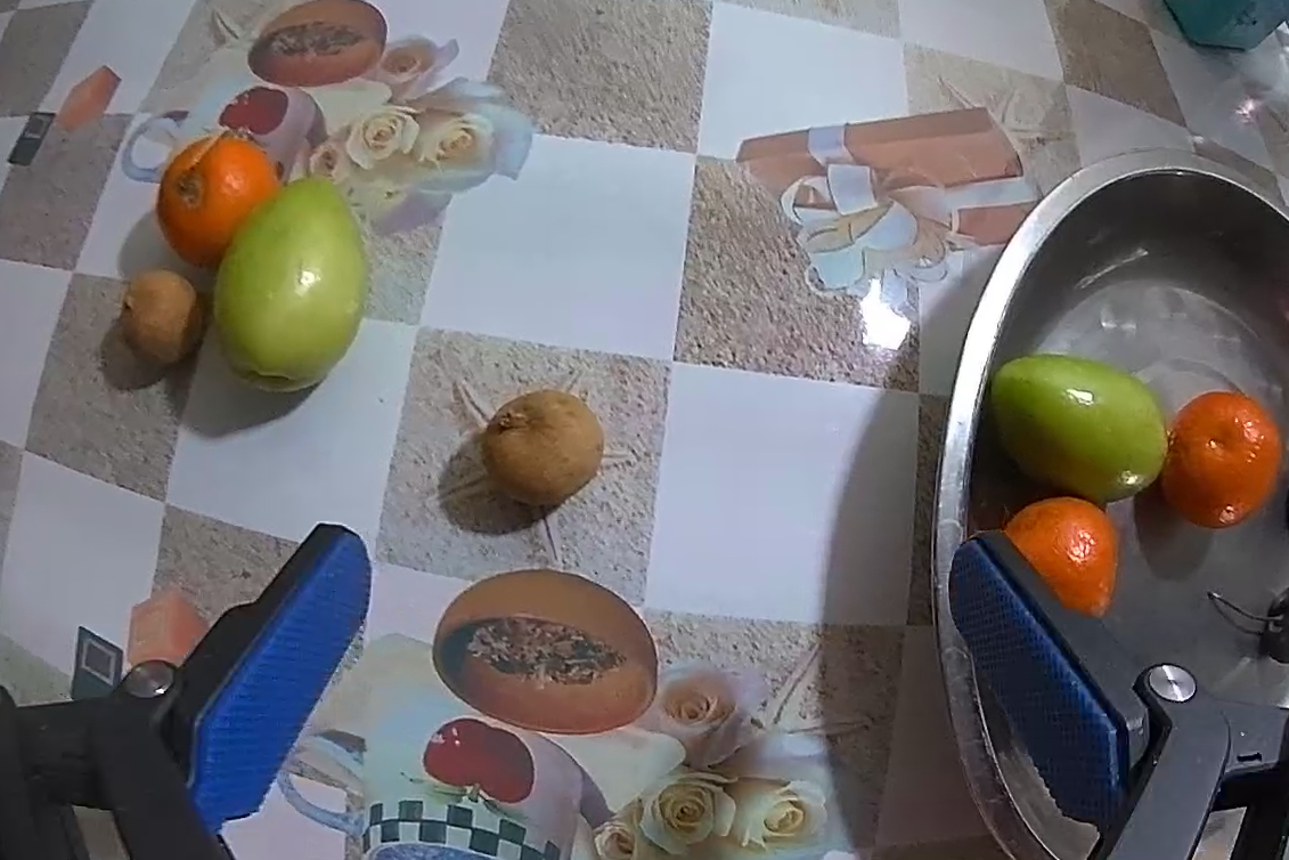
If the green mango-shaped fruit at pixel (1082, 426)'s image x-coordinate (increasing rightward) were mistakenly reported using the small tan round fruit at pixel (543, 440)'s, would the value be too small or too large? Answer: Too small
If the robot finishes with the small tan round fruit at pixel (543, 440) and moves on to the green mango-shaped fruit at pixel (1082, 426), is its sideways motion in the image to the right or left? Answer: Right
